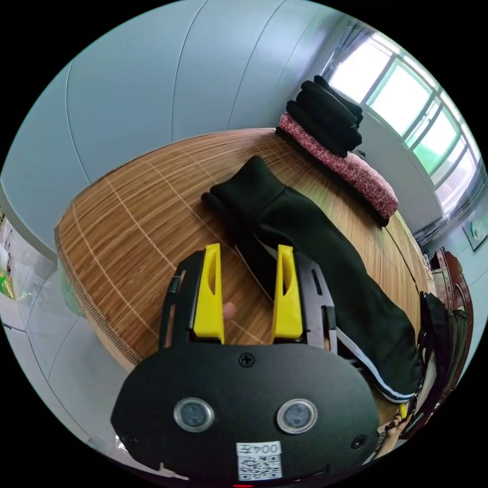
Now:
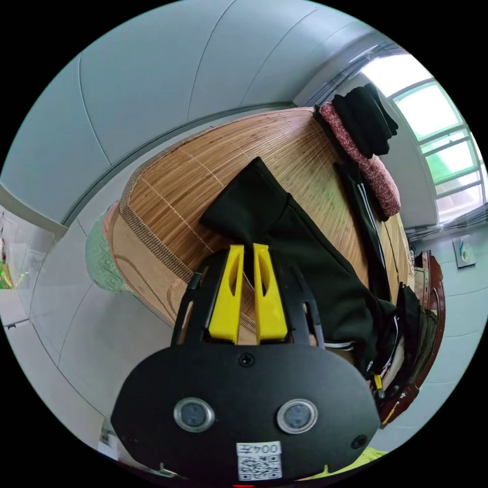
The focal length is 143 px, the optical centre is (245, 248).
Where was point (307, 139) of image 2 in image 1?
[257, 149]
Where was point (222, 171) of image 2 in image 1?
[126, 188]
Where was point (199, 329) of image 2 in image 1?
on the gripper
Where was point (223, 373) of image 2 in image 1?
on the gripper
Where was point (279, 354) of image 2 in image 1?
on the gripper
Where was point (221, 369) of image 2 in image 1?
on the gripper
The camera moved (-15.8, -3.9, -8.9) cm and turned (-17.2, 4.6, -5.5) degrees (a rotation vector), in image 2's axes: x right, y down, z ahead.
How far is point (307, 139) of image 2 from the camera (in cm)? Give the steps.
Match in image 1: (257, 149)
Lens distortion: too large to triangulate
Depth by eye ≈ 35.6 cm
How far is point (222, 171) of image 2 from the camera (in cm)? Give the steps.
Match in image 1: (126, 188)
Lens distortion: too large to triangulate
Depth by eye ≈ 20.9 cm
